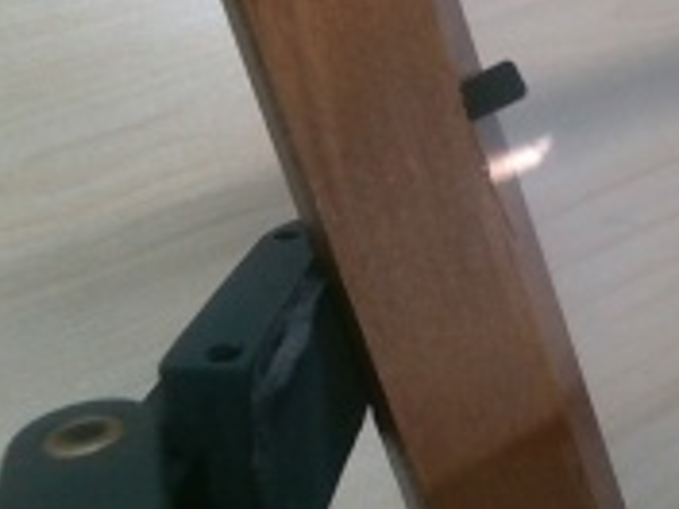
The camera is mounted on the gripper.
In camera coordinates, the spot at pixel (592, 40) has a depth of 23.0 cm.
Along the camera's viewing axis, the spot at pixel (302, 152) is 7.5 cm out.
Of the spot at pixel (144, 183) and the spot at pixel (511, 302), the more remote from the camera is the spot at pixel (144, 183).
